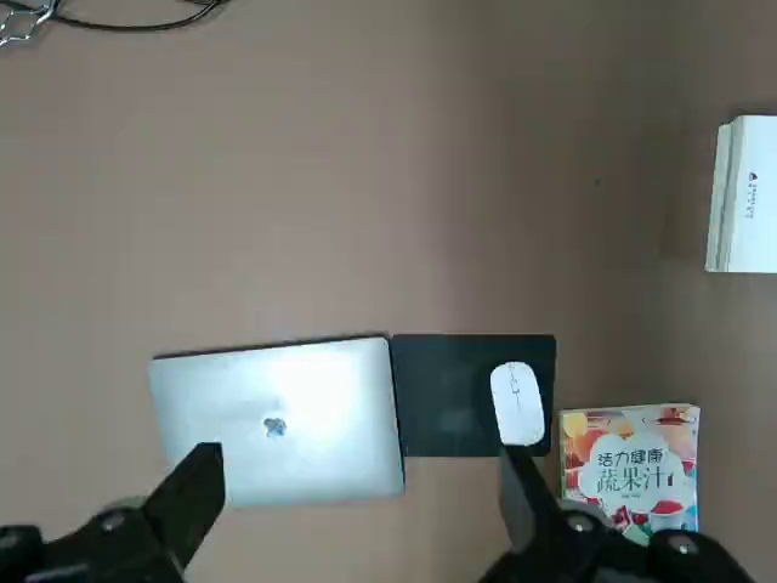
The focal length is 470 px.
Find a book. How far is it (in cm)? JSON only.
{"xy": [627, 456], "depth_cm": 60.1}
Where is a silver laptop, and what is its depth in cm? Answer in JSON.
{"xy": [300, 415], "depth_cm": 59.5}
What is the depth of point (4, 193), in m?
0.565
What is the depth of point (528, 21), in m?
0.533
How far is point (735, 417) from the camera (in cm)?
60.9
